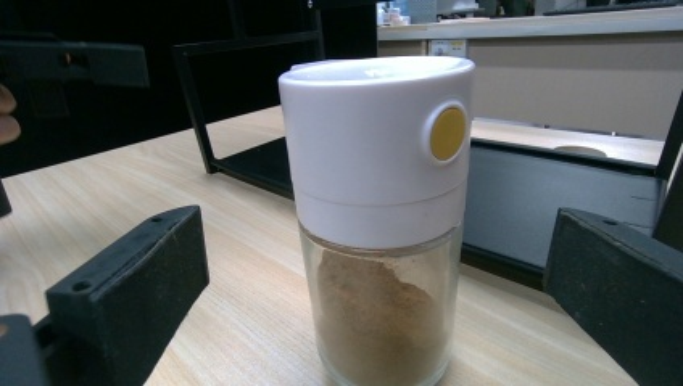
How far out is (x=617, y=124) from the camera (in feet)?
4.47

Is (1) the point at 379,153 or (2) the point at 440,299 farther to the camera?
(2) the point at 440,299

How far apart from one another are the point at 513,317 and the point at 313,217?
0.468 feet

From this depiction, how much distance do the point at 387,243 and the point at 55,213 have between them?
0.41 metres

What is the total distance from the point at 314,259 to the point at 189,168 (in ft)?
1.26

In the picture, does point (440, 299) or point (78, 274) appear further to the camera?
point (440, 299)

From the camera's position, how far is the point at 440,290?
0.444ft

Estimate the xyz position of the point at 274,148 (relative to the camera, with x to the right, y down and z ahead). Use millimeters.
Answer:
(-87, -58, 461)

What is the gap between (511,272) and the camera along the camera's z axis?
22.1cm

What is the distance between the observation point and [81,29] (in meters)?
1.09

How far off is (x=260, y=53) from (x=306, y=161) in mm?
1533

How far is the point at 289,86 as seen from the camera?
110mm

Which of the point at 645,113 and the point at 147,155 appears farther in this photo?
the point at 645,113

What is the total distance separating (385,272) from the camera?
0.404 ft

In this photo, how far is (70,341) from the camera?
0.06 meters

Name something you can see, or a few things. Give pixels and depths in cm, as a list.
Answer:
- spice jar (379, 217): 11.3 cm

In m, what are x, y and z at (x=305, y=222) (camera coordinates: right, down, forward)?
(-0.013, 0.011, 0.130)

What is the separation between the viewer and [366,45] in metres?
1.55
